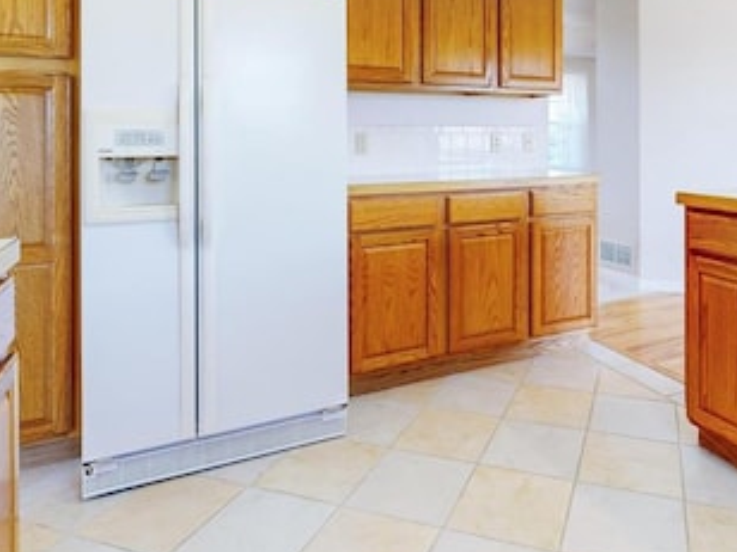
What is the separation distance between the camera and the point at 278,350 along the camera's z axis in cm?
235

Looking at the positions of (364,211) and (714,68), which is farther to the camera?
(714,68)

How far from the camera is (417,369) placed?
9.82 feet

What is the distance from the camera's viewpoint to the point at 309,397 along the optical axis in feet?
7.92

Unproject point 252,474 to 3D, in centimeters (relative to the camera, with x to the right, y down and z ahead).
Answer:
(-35, 62, 228)

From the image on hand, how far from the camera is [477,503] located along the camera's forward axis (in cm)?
198

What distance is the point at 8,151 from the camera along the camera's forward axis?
7.15 ft

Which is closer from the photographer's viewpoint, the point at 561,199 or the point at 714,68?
the point at 561,199

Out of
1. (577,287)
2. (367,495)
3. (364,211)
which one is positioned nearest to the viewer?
(367,495)

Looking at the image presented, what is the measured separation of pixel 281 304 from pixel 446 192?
0.90m

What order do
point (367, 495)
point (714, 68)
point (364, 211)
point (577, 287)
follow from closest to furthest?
point (367, 495) < point (364, 211) < point (577, 287) < point (714, 68)

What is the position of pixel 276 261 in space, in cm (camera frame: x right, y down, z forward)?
(-29, -6, 230)

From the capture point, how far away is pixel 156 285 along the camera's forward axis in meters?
2.17

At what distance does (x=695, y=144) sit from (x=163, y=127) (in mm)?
3657

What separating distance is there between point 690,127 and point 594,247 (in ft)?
5.77

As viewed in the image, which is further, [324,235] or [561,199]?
[561,199]

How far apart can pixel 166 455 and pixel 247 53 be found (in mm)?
1309

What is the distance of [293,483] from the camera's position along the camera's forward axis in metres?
2.19

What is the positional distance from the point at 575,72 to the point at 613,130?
4.39 meters

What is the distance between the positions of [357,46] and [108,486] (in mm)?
1907

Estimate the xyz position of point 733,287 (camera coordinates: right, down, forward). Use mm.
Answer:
(1101, 38, 1827)

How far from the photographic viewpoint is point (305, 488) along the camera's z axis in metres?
2.16

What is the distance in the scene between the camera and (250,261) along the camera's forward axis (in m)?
2.26
